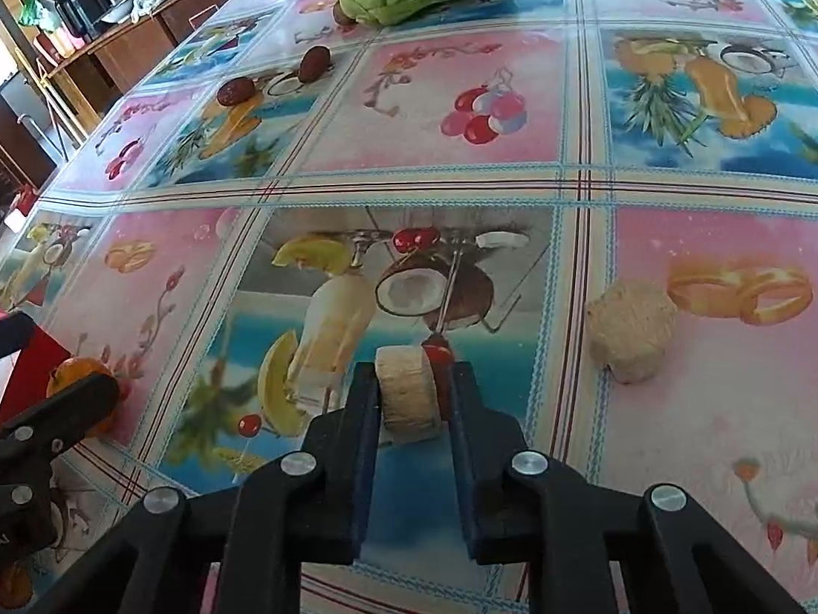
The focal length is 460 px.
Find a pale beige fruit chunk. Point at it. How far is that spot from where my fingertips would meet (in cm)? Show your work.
Where the fingertips would meet: at (416, 384), depth ~ 12.9 cm
Pale beige fruit chunk: at (409, 392), depth ~ 11.5 cm
Forward = object depth - fingertip depth = 11.5 - 12.9 = -1.4 cm
Right of the fingertips ~ -0.2 cm
Down from the fingertips ~ -0.2 cm
Total distance = sqrt(forward**2 + right**2 + down**2) = sqrt((-1.4)**2 + (-0.2)**2 + (-0.2)**2) = 1.4 cm
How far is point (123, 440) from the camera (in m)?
0.15
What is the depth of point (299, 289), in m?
0.17
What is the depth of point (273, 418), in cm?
13.9
